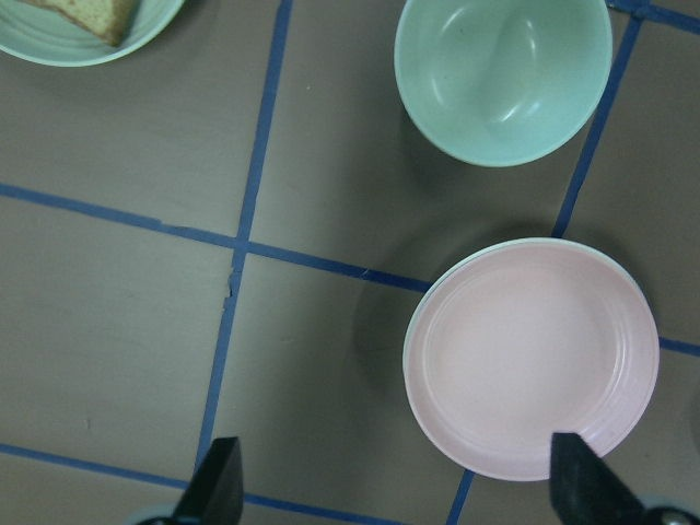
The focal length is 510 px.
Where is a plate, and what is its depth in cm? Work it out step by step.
Location: (531, 343)
Endpoints: (412, 406), (648, 309)
Size in the image = sqrt((648 - 412)^2 + (406 - 309)^2) = 255 px
True size: about 20.1 cm
Depth = focal length * true size / size in the image = 510 * 20.1 / 255 = 40.2 cm
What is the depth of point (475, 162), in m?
0.34
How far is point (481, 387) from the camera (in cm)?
43.5
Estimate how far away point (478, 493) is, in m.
0.47
